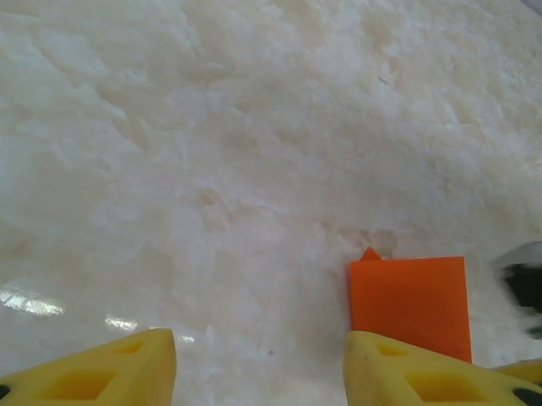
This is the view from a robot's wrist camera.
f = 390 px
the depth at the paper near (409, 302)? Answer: 24.6 cm
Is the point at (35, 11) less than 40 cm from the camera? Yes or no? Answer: yes
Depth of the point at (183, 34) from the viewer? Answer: 28.3 cm
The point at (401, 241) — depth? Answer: 32.2 cm
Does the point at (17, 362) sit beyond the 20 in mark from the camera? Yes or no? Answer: no
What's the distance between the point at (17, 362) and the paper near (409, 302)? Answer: 22.6 cm
